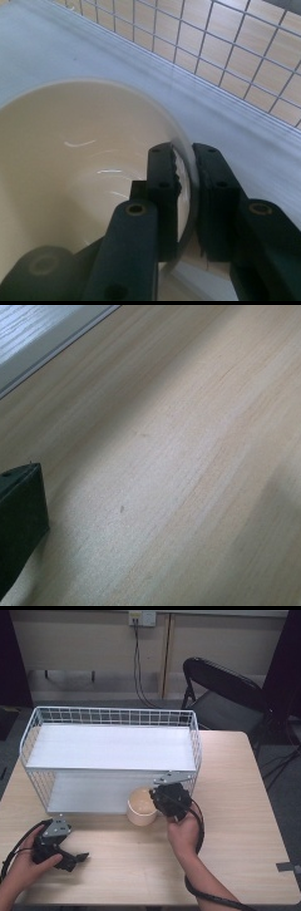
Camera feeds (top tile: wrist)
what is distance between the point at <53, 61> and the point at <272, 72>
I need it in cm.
22.4 centimetres
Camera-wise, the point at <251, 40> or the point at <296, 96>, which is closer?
the point at <296, 96>
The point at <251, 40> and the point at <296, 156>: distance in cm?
17.4 centimetres
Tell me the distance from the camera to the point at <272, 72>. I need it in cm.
28.6 centimetres
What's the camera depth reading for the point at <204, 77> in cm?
26.7 centimetres
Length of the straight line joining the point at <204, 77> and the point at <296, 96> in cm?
9.3 centimetres
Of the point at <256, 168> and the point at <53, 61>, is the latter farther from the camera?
yes
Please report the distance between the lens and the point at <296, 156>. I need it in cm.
21.0 centimetres
